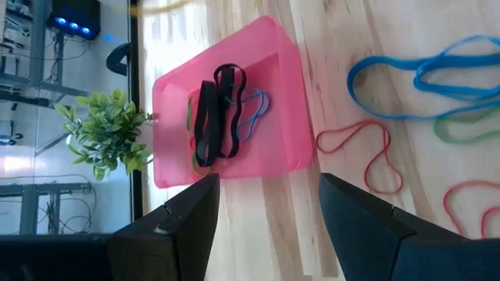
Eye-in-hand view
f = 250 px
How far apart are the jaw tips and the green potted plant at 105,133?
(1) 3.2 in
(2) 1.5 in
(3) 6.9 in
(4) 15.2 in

(4)

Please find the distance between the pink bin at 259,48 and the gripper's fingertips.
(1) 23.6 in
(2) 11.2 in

(2)

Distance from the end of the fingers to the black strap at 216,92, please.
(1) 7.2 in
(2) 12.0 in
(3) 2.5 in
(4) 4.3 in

(2)

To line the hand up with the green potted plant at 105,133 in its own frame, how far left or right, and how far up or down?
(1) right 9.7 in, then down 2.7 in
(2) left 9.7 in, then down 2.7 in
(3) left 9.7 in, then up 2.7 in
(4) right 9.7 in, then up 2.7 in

(2)

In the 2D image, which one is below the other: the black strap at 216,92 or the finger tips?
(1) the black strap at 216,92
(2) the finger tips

(2)

